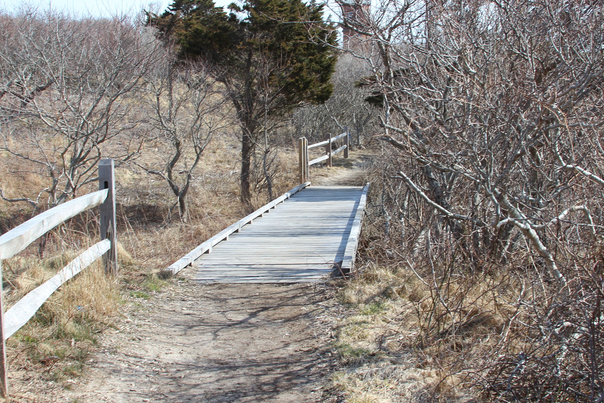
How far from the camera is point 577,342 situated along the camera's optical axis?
8.82 feet

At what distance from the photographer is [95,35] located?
1141 centimetres

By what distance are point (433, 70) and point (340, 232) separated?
292cm

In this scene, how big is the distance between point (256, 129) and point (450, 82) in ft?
31.6

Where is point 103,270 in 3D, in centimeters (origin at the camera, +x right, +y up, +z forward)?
(-174, -60, 510)

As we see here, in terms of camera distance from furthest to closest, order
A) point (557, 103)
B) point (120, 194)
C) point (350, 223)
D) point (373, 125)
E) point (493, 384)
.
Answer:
1. point (373, 125)
2. point (120, 194)
3. point (350, 223)
4. point (557, 103)
5. point (493, 384)

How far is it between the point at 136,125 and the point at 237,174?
18.6 ft

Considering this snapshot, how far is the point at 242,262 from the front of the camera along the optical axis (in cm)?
679

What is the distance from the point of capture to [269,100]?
50.5 ft

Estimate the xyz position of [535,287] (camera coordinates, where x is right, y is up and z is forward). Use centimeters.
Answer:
(149, -55, 365)

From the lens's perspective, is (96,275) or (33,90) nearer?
(96,275)

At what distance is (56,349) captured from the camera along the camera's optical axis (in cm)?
375

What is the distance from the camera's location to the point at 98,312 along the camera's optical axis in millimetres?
4418

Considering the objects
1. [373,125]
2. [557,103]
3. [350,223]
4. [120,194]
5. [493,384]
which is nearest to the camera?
[493,384]

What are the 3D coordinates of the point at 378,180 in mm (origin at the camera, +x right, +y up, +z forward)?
(2080, 580, 15623)

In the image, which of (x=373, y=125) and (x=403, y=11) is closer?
(x=403, y=11)

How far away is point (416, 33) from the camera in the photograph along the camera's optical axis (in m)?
6.94

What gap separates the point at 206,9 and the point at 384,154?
1218 cm

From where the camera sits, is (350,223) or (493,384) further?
(350,223)

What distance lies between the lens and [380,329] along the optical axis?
4.43m

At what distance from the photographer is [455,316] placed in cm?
433

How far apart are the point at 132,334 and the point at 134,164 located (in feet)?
31.4

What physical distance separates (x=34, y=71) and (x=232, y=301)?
7450 mm
